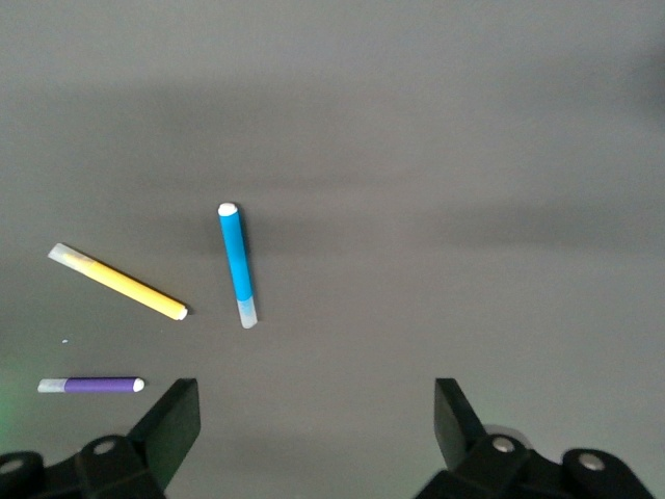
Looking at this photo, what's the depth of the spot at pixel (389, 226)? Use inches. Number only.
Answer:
13
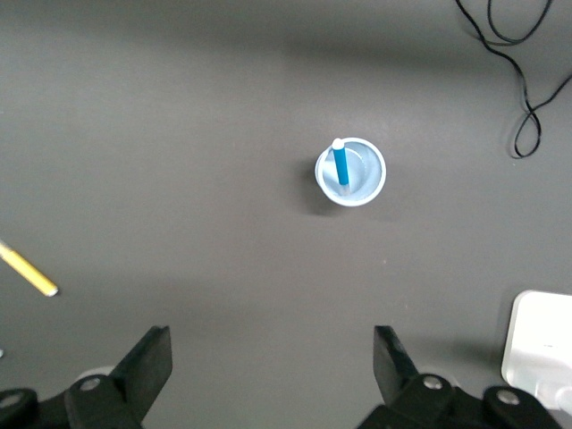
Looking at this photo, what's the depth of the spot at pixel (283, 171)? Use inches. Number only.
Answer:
22
